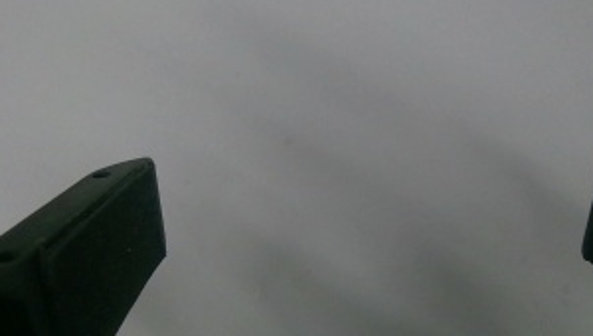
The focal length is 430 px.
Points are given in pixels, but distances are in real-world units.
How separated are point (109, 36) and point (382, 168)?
10.2cm

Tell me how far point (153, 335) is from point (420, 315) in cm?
7.5

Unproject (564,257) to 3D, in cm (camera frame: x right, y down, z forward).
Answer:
(8.1, 2.7, 12.3)

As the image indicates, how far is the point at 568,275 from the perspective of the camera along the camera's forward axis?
0.398 ft

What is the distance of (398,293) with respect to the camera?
0.403ft

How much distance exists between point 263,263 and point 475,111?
84 millimetres

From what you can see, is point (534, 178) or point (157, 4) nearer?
point (534, 178)

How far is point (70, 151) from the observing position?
139mm

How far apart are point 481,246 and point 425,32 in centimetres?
7.5

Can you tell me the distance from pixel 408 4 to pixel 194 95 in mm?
81

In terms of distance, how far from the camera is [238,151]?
0.450 ft

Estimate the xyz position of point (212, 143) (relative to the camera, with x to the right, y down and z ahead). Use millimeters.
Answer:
(-26, -8, 139)

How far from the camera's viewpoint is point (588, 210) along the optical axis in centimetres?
12.6

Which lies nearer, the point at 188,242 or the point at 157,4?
the point at 188,242

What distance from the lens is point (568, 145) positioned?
13.2cm

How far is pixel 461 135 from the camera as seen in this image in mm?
135

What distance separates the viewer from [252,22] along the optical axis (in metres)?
0.151

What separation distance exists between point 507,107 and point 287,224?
0.269 feet

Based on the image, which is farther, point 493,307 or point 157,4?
point 157,4

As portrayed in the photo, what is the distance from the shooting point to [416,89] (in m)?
0.141

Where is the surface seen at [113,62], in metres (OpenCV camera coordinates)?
(-0.060, -0.035, 0.148)
